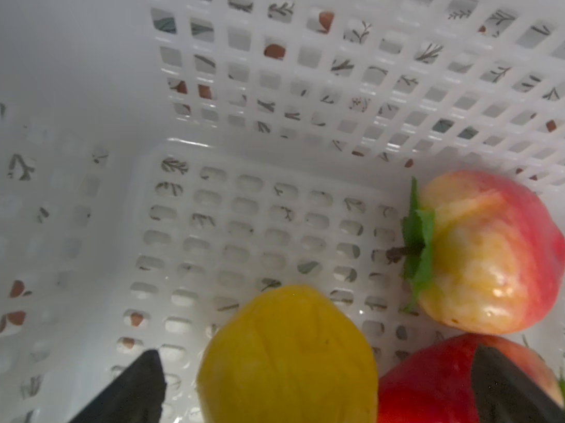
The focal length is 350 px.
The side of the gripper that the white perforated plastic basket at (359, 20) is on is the right.
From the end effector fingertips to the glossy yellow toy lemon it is 0.008 m.
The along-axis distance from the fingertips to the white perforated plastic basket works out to 0.037 m.
